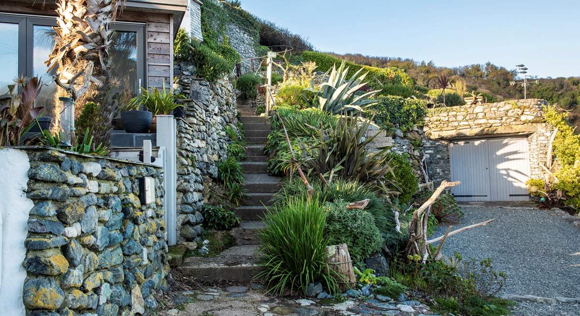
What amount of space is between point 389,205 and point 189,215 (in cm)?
294

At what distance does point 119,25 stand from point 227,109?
2.70 metres

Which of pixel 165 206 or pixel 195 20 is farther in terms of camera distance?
pixel 195 20

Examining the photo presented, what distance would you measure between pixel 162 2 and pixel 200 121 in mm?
1928

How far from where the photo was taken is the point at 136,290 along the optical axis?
10.3ft

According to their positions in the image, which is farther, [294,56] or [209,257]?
[294,56]

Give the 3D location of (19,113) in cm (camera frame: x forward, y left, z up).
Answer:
(259, 174, 29)

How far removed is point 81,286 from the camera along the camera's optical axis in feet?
7.73

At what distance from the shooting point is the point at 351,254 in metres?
4.52

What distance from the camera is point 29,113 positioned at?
2.61m

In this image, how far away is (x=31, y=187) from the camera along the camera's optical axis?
2.04m

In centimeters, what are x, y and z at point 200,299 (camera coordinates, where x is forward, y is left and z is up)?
(384, 85, -135)

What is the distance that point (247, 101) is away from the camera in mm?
13727

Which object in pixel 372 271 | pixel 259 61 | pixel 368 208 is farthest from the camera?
pixel 259 61

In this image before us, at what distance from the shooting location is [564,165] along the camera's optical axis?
10031mm

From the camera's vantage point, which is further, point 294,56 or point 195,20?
point 294,56

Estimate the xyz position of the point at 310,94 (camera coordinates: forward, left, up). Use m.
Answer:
(10.48, -0.52, 1.64)

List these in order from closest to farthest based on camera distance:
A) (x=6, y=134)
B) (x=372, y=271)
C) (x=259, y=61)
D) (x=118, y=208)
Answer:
(x=6, y=134)
(x=118, y=208)
(x=372, y=271)
(x=259, y=61)

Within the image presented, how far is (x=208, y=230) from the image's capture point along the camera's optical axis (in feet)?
19.0

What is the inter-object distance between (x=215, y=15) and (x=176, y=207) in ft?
53.3

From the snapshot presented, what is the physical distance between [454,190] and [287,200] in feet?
29.2

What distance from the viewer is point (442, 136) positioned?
1172 centimetres

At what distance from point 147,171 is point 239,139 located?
4816 millimetres
